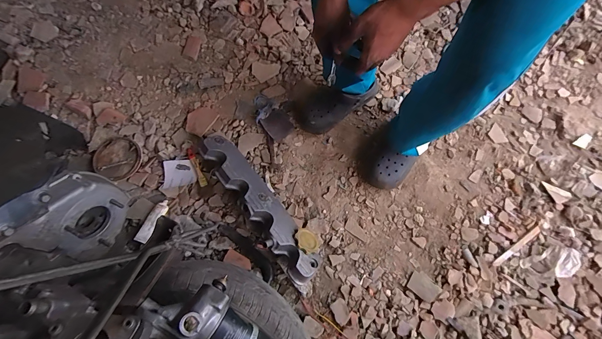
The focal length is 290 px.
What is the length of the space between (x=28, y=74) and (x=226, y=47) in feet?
2.18

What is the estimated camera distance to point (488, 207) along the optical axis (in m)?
0.84

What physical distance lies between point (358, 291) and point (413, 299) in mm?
152

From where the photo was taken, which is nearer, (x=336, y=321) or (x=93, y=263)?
(x=93, y=263)

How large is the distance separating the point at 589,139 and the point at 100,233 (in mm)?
1350

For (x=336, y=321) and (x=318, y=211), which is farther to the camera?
(x=318, y=211)

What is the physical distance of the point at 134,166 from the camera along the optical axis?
0.87 meters

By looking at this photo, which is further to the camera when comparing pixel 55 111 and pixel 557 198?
pixel 55 111

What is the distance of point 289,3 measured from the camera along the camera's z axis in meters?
1.06

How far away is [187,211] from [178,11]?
75.4cm

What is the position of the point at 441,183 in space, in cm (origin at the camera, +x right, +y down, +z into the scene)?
(42.0, 4.3, 85.7)

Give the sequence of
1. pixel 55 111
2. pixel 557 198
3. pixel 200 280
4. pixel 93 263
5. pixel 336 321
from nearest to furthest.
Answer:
pixel 93 263 < pixel 200 280 < pixel 336 321 < pixel 557 198 < pixel 55 111

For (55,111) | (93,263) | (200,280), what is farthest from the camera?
(55,111)

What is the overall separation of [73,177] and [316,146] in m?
0.61

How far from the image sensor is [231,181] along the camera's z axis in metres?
0.78

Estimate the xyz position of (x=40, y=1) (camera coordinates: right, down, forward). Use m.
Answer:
(-0.953, -0.614, 1.047)

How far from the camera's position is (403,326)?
29.58 inches

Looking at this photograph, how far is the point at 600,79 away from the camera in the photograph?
96.3 centimetres

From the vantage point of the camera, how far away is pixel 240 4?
1060mm

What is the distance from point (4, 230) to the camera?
0.37 meters

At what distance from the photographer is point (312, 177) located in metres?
0.88

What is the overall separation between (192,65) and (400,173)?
76.9cm

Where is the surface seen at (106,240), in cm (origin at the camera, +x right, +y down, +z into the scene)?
(-39.9, 14.5, 58.8)
